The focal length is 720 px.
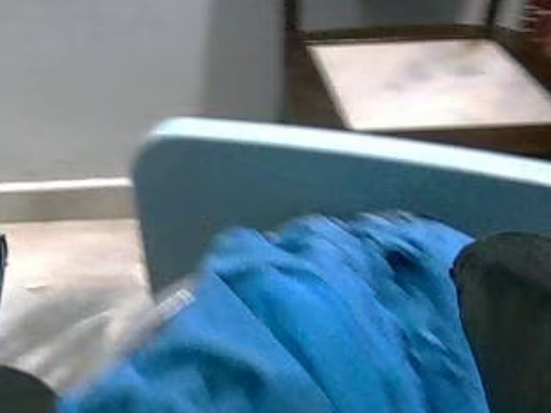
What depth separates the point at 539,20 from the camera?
1.317 metres

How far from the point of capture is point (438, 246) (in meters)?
0.358

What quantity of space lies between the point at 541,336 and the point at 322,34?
109.9cm

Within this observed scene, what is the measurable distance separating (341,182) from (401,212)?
0.042 meters

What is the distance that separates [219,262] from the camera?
14.38 inches

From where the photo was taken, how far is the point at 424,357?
0.301m

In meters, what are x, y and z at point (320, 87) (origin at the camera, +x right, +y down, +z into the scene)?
(0.059, -0.162, 0.998)

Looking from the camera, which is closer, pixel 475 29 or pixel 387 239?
pixel 387 239

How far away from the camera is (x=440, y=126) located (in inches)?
36.47

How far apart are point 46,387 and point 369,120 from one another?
24.43 inches

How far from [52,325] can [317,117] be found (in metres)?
0.597

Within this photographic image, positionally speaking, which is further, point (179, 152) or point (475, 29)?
point (475, 29)

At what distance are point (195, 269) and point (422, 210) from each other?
0.166 m

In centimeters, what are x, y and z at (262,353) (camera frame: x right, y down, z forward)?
(-0.5, 5.6, 26.9)

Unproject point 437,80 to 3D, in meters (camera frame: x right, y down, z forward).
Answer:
(0.219, -0.174, 1.034)

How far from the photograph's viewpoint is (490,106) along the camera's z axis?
971 mm

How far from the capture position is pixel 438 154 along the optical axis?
0.457 meters

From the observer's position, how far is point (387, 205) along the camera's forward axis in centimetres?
46.5

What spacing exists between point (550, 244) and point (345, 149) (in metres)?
0.362

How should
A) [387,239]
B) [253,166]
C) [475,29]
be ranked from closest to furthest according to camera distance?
[387,239] → [253,166] → [475,29]

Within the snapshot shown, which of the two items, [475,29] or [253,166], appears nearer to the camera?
[253,166]

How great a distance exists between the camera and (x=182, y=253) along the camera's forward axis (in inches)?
20.25

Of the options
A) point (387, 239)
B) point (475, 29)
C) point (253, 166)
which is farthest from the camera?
point (475, 29)
